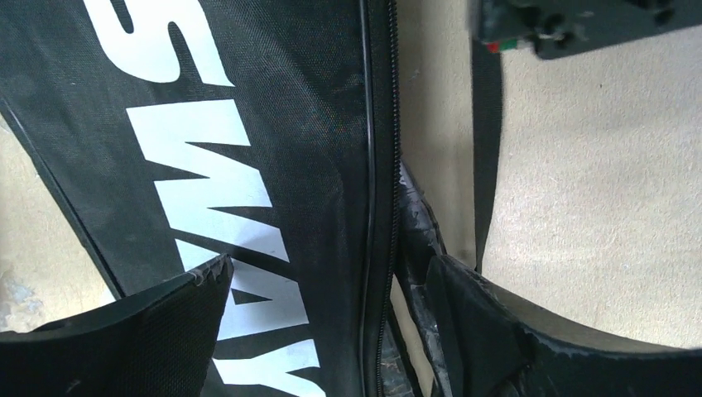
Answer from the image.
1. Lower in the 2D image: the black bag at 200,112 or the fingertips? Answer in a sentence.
The fingertips are lower in the 2D image.
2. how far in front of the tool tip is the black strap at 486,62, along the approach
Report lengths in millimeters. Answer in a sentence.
The forward offset of the black strap at 486,62 from the gripper's fingertips along the tool axis is 64 mm.
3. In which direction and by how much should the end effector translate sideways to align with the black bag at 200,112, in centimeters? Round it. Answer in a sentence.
The left-right offset of the black bag at 200,112 with respect to the end effector is 5 cm left.
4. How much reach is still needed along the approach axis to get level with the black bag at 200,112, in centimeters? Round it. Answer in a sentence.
For the fingertips to be even with the black bag at 200,112, the arm must advance 3 cm.
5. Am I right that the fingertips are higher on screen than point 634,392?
Yep.
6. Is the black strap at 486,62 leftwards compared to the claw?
Nope.
